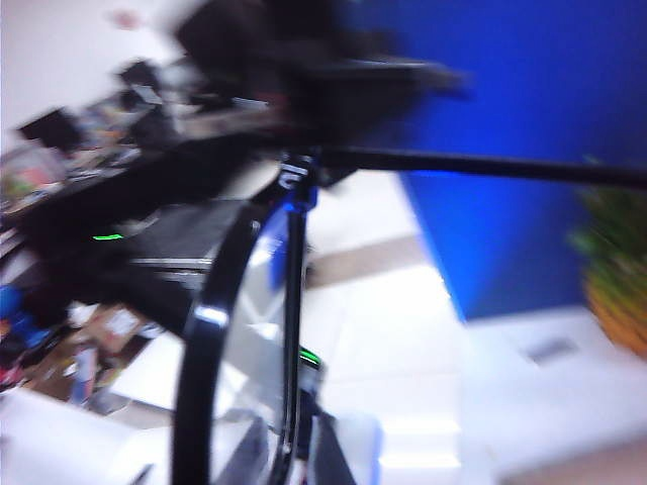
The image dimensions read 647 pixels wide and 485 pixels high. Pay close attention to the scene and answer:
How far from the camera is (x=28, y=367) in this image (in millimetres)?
2306

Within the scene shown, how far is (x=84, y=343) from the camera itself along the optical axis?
2.216 metres

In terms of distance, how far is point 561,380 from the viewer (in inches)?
20.49

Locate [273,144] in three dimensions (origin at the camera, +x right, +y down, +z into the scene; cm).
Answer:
(-3.0, -5.1, 24.3)

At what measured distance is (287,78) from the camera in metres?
0.225

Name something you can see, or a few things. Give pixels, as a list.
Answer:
- black thick-rimmed plastic glasses [238, 334]

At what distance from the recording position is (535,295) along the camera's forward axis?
584 millimetres

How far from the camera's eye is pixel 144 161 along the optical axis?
37.8cm

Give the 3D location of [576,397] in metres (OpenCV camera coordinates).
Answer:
(0.266, 0.169, 0.497)

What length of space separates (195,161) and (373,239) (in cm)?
207.4

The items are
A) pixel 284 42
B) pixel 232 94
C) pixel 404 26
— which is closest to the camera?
pixel 284 42

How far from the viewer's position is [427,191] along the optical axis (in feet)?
1.713

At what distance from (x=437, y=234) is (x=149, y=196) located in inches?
12.98

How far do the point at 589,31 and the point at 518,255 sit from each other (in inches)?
9.75

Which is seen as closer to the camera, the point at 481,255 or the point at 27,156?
the point at 481,255

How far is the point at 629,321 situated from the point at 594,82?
243 mm

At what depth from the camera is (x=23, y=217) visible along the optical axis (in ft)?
1.493

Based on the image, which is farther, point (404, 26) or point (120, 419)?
point (120, 419)
